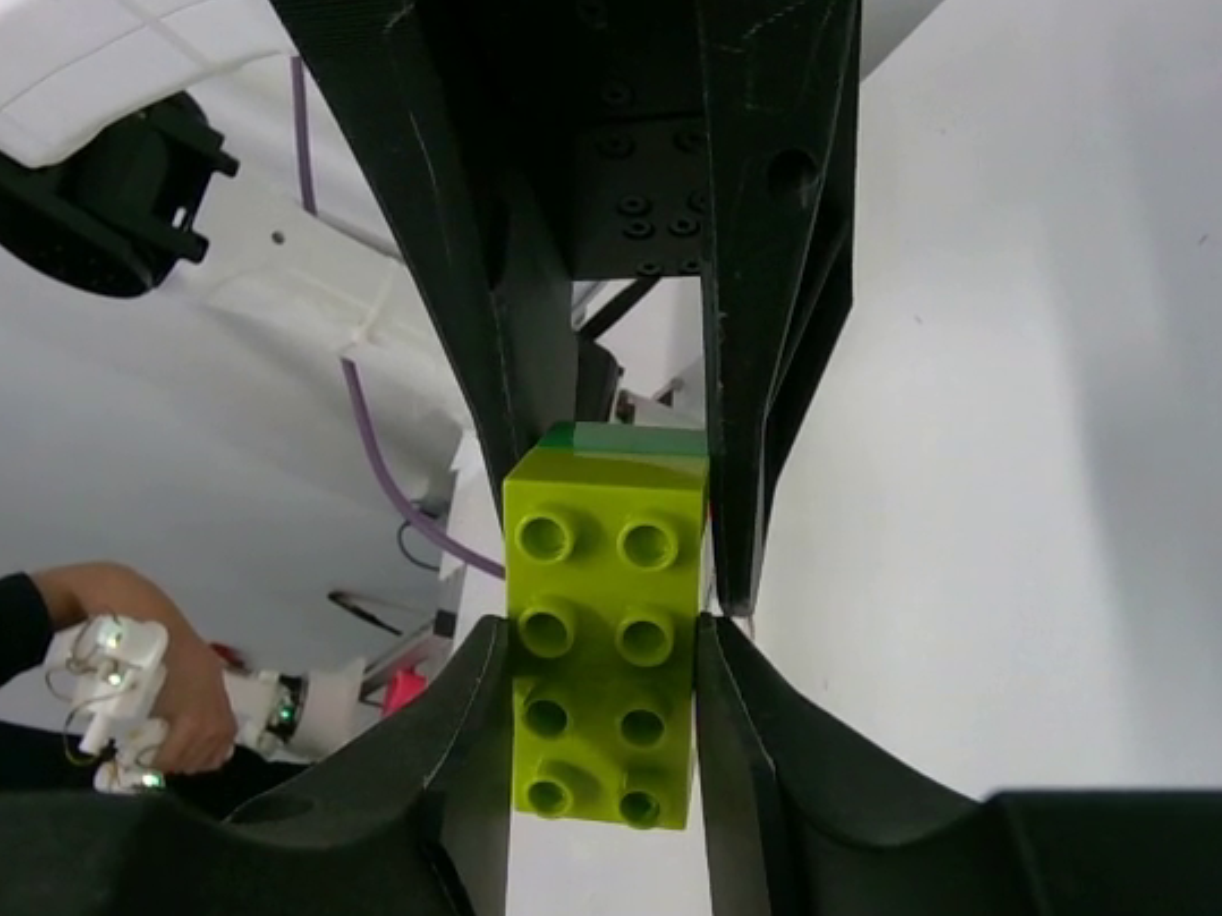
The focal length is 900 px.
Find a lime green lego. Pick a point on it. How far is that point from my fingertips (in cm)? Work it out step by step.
Where the fingertips would meet: pixel (609, 635), depth ≈ 14.9 cm
Lime green lego: pixel (606, 499), depth ≈ 13.5 cm
Forward = object depth − fingertip depth = 13.5 − 14.9 = -1.4 cm
Right of the fingertips ≈ 0.0 cm
Down from the fingertips ≈ -2.2 cm
Distance = √(forward² + right² + down²) = √((-1.4)² + 0.0² + (-2.2)²) = 2.6 cm
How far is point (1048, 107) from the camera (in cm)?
45.2
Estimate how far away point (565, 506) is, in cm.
13.6
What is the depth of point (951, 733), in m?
0.385
